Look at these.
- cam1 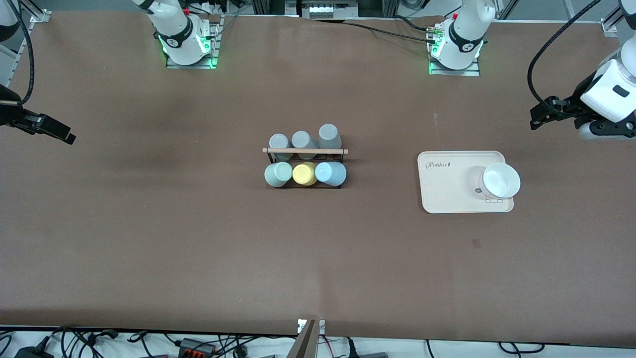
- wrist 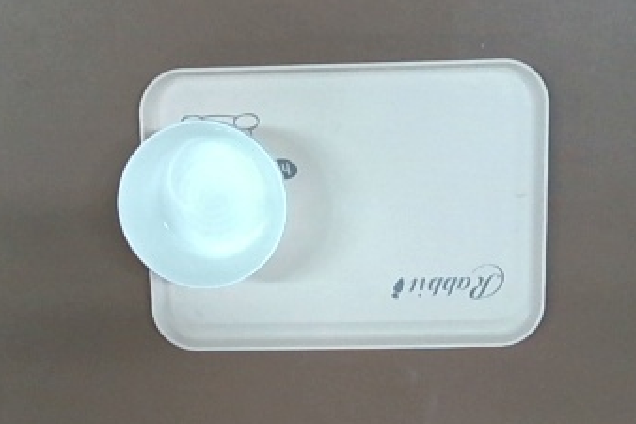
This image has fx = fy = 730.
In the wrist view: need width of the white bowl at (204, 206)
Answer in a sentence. Edge to edge, the white bowl at (204, 206) spans 12.2 cm.
